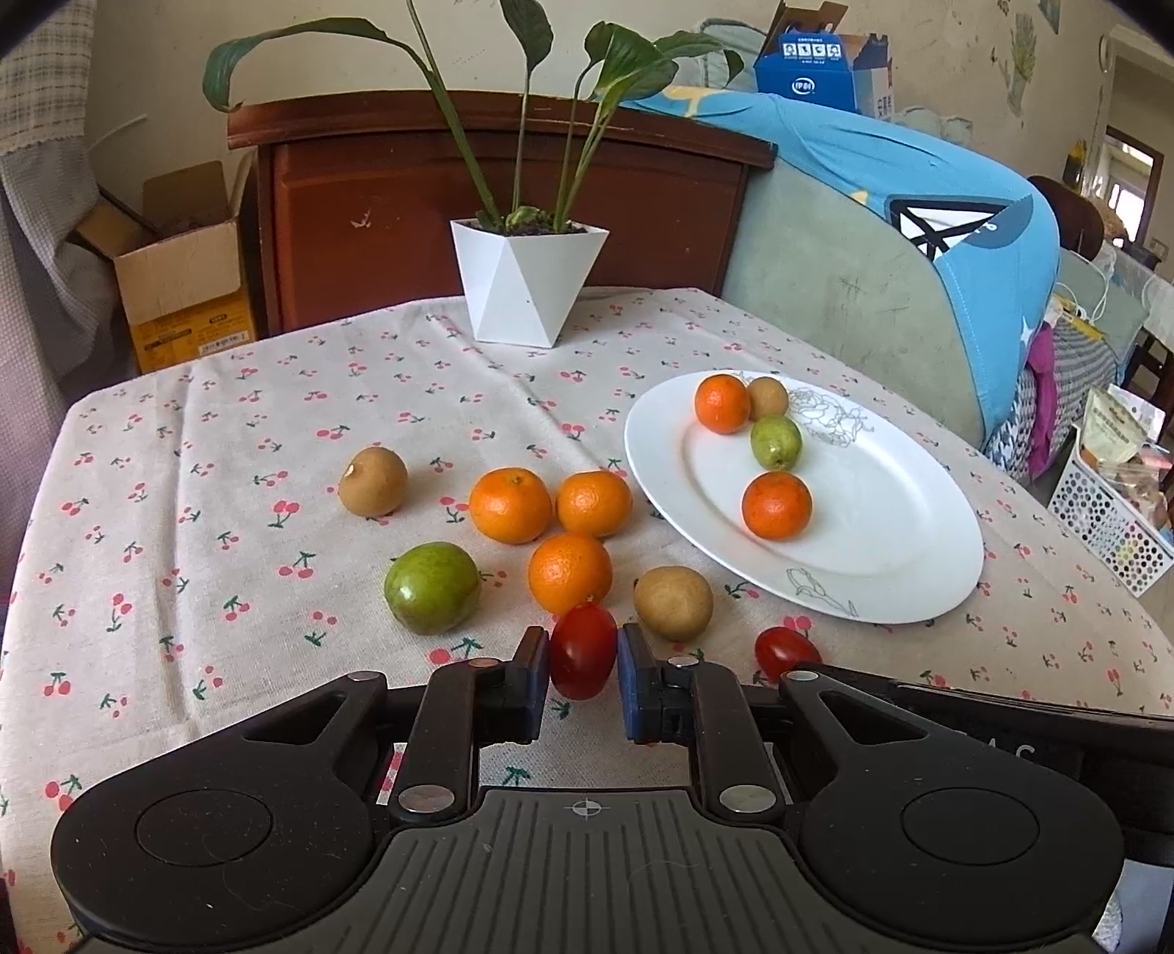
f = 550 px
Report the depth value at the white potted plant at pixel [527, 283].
approx. 336 mm
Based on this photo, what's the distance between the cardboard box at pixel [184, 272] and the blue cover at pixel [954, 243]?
approx. 662 mm
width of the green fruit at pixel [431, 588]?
approx. 32 mm
